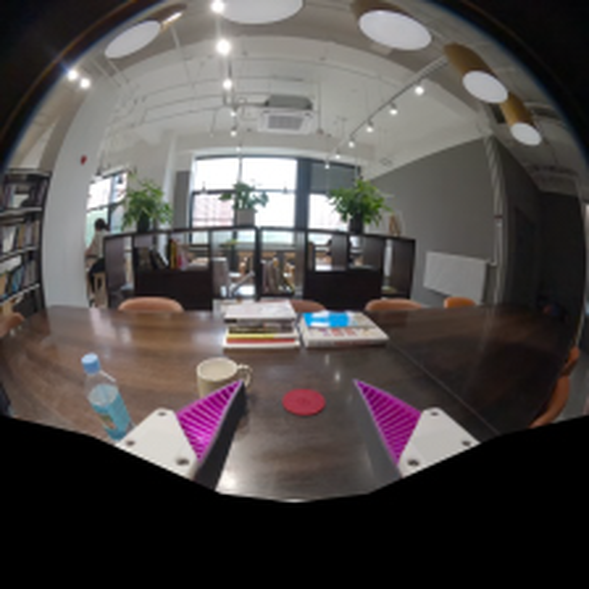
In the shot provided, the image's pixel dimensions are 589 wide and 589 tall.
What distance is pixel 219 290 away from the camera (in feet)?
6.071

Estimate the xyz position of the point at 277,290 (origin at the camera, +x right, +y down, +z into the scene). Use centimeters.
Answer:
(-14.7, -2.6, 189.8)

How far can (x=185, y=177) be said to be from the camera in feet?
17.336

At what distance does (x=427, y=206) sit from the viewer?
3.821 meters

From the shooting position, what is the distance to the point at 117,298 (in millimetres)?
1711

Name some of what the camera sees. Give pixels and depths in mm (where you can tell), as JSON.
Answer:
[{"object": "small water bottle", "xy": [103, 398]}, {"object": "red round coaster", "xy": [306, 403], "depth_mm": 438}, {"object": "dark wooden table", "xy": [290, 453], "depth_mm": 306}, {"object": "pale cup", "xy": [219, 377]}]

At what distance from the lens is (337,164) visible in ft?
19.752

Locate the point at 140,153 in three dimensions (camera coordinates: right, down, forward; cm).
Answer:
(-432.0, -390.8, 433.1)

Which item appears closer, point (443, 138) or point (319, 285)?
point (319, 285)

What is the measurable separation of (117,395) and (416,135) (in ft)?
19.106

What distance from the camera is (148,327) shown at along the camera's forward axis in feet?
2.536

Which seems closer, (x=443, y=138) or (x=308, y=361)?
(x=308, y=361)

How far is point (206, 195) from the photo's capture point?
5672 mm

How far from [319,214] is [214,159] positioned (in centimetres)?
348.9

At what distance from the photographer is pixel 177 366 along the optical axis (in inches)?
21.19

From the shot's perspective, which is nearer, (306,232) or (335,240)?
(306,232)

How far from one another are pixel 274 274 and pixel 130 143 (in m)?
6.475

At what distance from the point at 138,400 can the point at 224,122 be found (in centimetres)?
610.6
